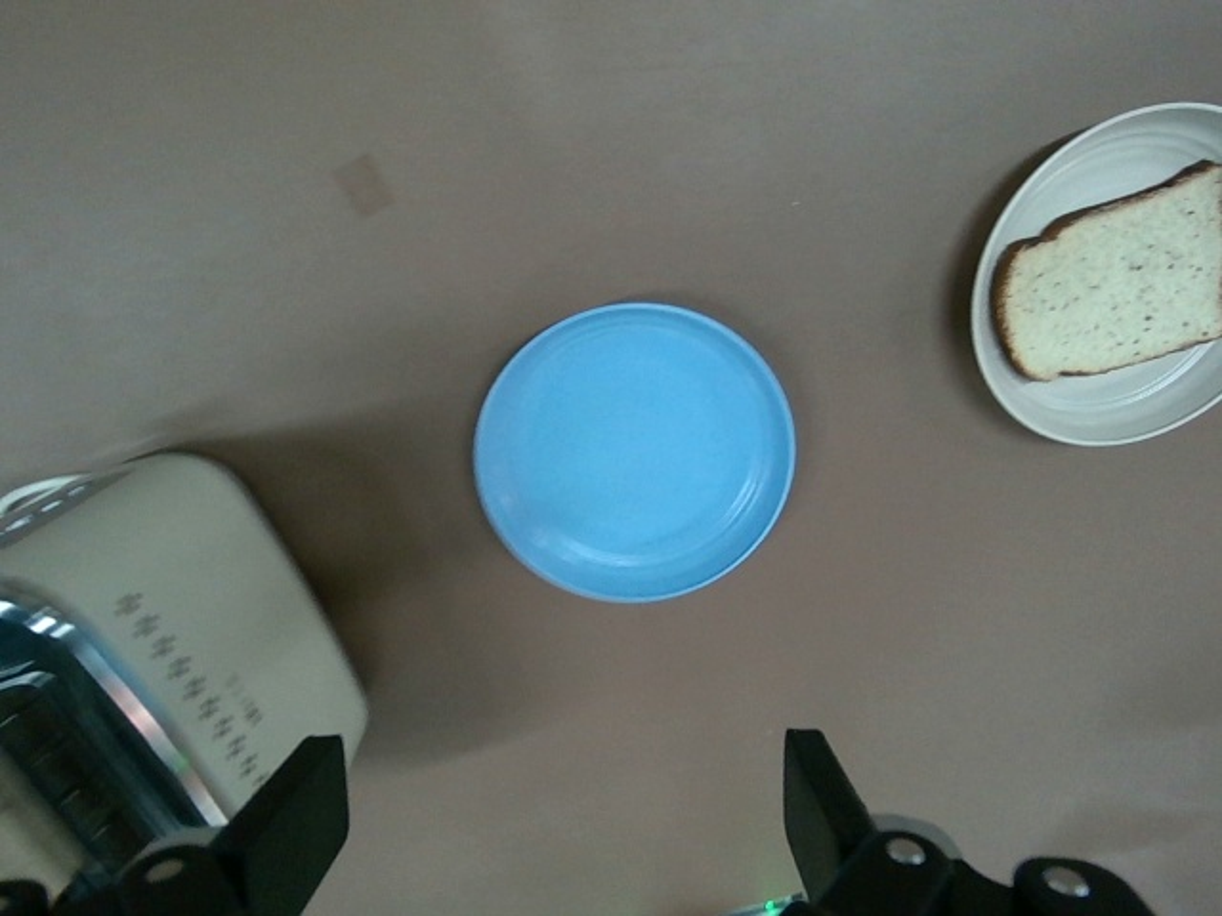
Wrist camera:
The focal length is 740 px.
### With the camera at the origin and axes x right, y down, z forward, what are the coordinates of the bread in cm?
(30.0, -10.9, 43.9)

